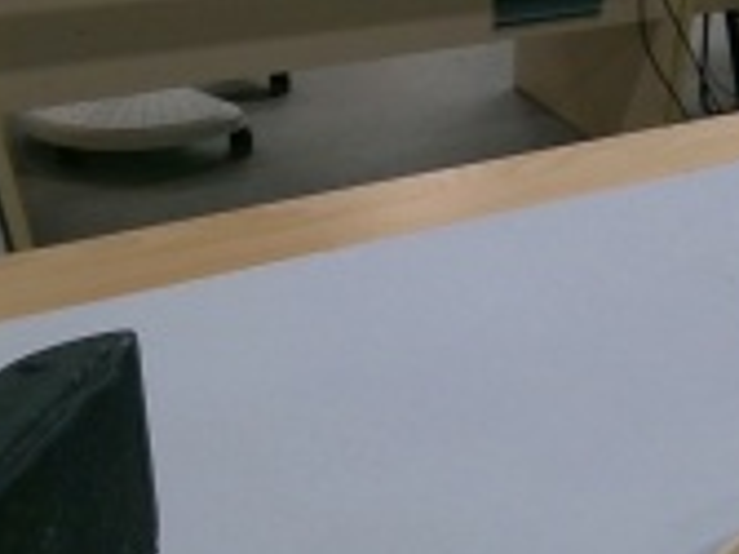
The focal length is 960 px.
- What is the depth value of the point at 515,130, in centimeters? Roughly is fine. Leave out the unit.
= 197
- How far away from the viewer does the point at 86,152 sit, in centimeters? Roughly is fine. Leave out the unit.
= 192
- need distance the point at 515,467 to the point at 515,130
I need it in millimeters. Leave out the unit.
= 1713
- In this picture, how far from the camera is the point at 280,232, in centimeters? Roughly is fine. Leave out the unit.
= 49
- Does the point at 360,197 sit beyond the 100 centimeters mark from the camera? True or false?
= False.
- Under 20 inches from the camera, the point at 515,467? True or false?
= True.
